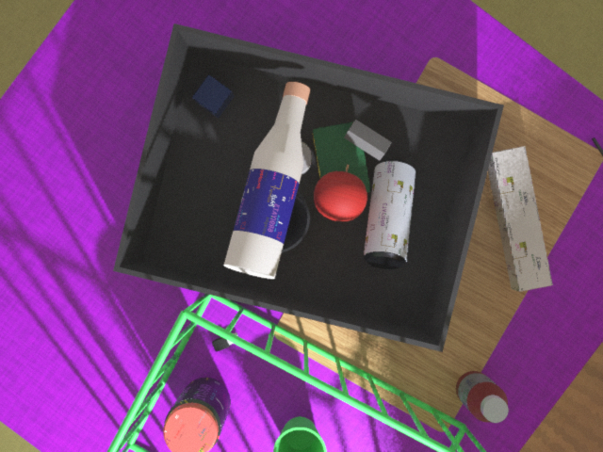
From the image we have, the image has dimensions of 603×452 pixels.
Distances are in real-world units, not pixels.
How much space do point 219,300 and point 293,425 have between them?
7.47 inches

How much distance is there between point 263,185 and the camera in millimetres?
774

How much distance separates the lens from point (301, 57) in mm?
803

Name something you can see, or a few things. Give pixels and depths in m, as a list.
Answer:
- can (389, 215): 0.844 m
- cube (213, 96): 0.883 m

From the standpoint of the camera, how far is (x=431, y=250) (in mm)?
922

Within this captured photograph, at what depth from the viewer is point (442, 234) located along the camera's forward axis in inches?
36.29

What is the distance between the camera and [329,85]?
905 millimetres

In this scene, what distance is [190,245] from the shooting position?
922 mm

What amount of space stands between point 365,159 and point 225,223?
20.6 cm

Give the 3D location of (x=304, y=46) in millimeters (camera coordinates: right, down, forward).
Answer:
(4, -243, 924)

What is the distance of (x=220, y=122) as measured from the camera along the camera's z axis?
920 millimetres

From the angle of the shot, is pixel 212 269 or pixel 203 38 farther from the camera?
pixel 212 269

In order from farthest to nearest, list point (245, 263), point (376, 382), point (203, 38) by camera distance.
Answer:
point (376, 382)
point (203, 38)
point (245, 263)

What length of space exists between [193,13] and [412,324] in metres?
0.514

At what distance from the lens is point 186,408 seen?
790 mm

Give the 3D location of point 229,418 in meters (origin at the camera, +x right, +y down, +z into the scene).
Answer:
(-0.098, 0.262, 0.928)

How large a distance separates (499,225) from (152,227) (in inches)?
18.42

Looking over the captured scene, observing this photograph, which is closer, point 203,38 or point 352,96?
point 203,38
